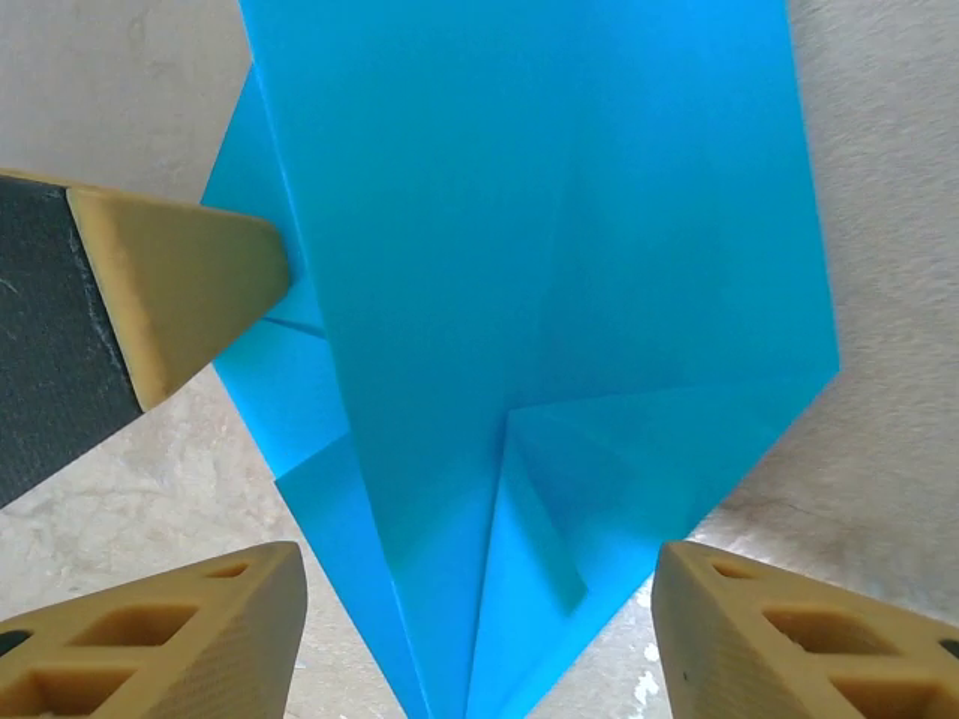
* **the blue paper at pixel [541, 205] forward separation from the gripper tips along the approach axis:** 33 millimeters
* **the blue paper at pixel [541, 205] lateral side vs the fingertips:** right
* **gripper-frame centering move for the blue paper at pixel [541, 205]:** right by 10 millimeters and up by 50 millimeters
